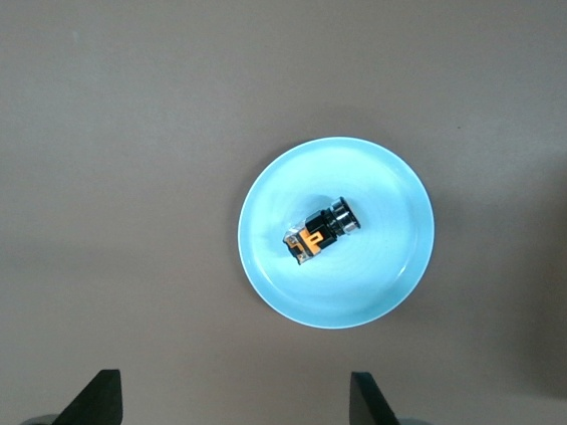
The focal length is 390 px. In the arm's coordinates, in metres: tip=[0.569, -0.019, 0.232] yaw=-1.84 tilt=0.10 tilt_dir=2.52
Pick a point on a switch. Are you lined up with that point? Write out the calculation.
Switch: pixel (320, 234)
Spot straight below the gripper: (257, 266)
Error right in the picture: about 0.060 m
Error up in the picture: about 0.036 m
Picture right, in the arm's axes = (cos(yaw), sin(yaw)) = (cos(-1.84), sin(-1.84)) = (-0.266, -0.964)
Picture up, in the arm's axes = (-sin(yaw), cos(yaw)) = (0.964, -0.266)
Move = error right * picture right + error up * picture up = 0.060 * (-0.266, -0.964) + 0.036 * (0.964, -0.266) = (0.019, -0.067) m
New position = tip + move = (0.569, -0.019) + (0.019, -0.067) = (0.588, -0.086) m
Length of the move = sqrt(0.019^2 + (-0.067)^2) = 0.070 m
Lined up (within 0.02 m)? 0.070 >= 0.02, so no
